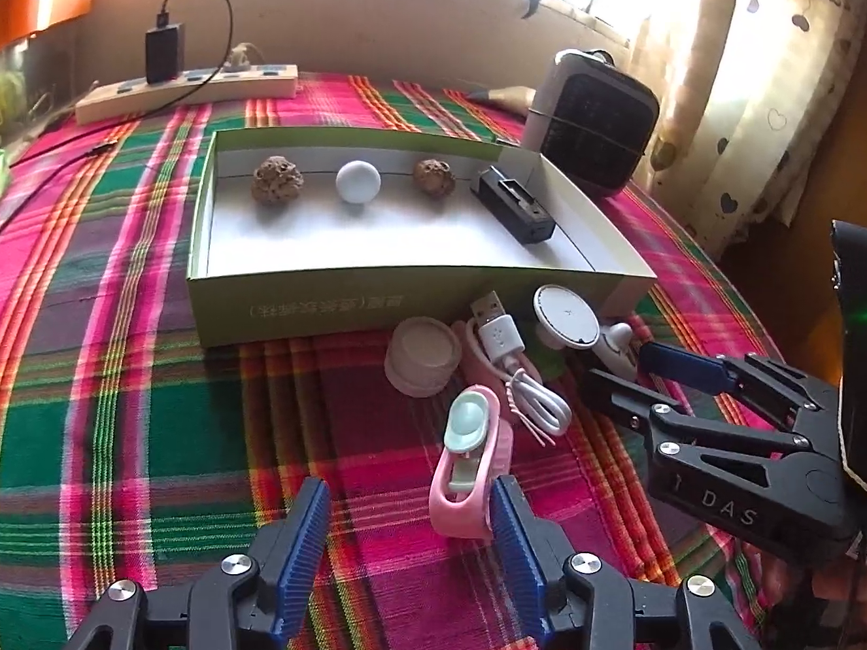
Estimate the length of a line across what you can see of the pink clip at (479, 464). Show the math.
Real size: about 2.2 cm
Opposite edges: (441, 455), (507, 471)
Size in pixels = sqrt((507 - 441)^2 + (471 - 455)^2) = 68 px
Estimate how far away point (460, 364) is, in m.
0.164
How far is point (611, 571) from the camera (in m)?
0.072
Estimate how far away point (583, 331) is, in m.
0.157
